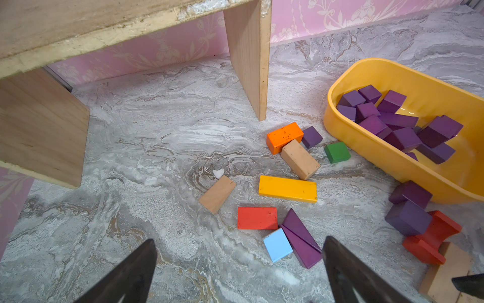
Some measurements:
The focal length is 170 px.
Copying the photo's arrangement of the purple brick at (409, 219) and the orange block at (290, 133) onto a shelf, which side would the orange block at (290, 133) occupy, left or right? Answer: Left
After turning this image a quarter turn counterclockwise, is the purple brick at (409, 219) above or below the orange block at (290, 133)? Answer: Above
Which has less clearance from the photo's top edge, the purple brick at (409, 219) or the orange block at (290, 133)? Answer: The orange block
